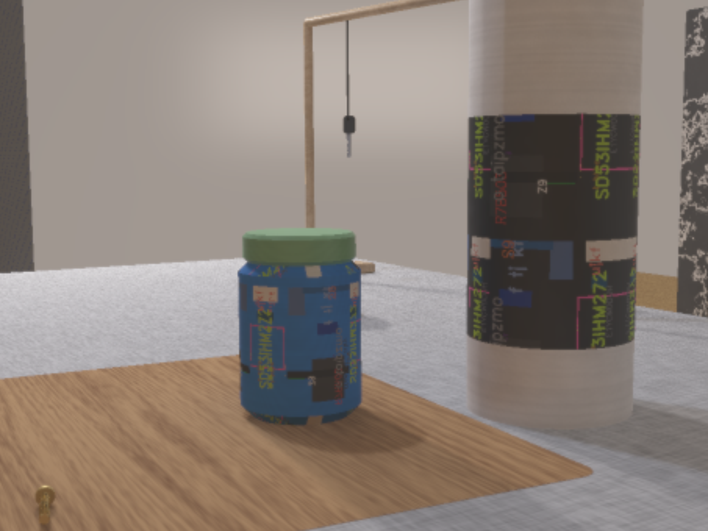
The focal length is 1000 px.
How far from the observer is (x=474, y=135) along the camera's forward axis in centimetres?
51.2

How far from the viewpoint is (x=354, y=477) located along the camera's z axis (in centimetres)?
42.4

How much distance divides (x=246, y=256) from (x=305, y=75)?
24.18 inches

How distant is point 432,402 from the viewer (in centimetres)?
55.1

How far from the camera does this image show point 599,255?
19.27 inches

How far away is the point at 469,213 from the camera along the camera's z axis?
0.523m

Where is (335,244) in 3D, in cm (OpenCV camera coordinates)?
(-0.9, -1.1, 49.9)

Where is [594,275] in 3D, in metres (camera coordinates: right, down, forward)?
(0.118, 0.005, 0.490)

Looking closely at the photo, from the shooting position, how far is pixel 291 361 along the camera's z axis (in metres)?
0.496

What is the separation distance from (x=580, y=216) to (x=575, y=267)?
25mm

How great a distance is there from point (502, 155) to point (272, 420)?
0.176 m

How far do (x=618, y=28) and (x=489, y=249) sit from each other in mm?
123

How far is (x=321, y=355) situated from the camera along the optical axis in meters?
0.498

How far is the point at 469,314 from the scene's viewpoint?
52.8cm
